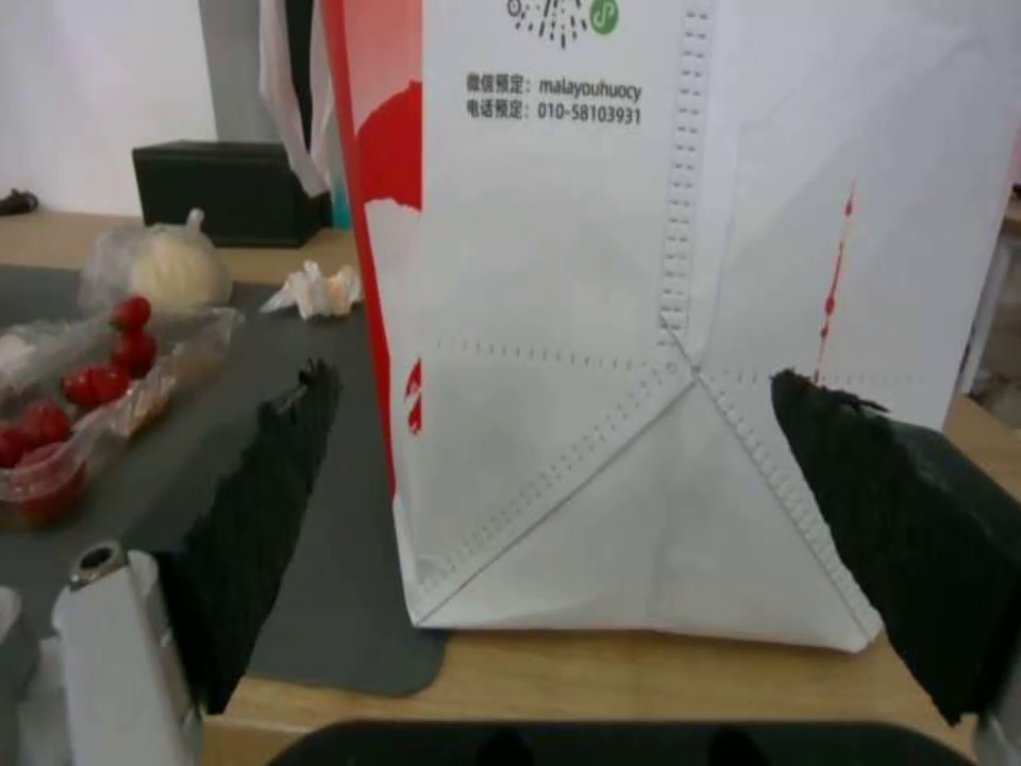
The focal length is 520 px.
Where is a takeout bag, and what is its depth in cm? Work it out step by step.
Pixel: (595, 320)
Edges: (381, 326), (970, 326)
Apparent span = 970 - 381 = 589 px
Physical span ≈ 21.2 cm
Distance from the camera = focal length * physical span / apparent span = 520 * 21.2 / 589 = 18.7 cm
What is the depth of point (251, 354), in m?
0.46
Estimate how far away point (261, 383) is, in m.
0.42
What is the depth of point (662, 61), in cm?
16.5
